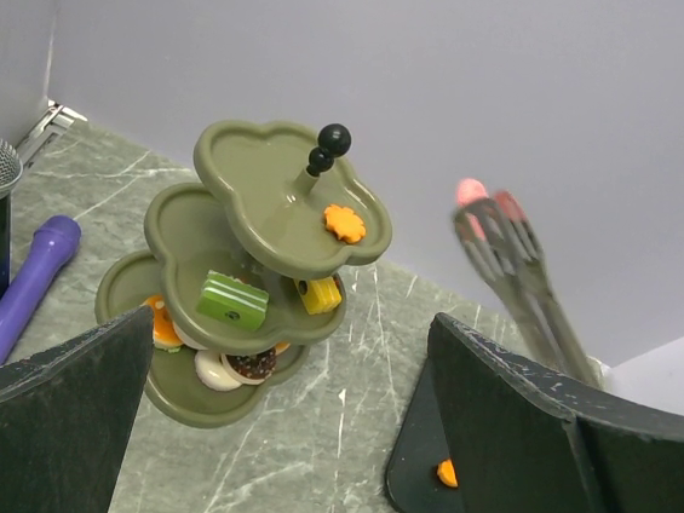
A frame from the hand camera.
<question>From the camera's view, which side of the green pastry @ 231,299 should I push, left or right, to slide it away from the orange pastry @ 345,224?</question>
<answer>Right.</answer>
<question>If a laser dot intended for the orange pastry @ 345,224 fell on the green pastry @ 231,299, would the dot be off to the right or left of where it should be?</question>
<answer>Left.</answer>
